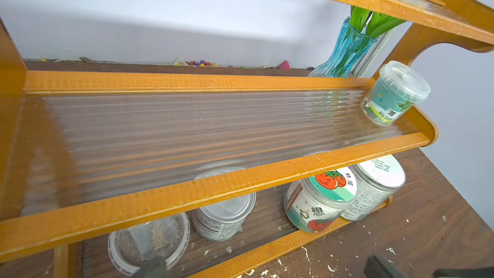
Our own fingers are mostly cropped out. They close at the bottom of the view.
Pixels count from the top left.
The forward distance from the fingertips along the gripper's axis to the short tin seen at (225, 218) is one hundred twenty-one millimetres.
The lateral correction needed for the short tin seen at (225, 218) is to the left.
